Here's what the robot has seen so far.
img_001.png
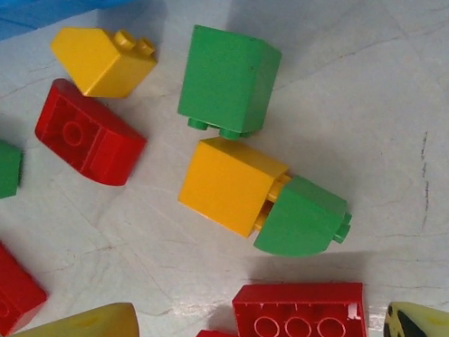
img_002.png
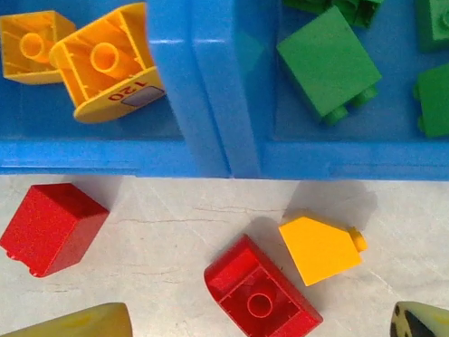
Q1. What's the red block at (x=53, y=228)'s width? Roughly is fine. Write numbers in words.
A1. Four centimetres

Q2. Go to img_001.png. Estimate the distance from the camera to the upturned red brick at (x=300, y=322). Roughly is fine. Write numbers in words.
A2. Eighteen centimetres

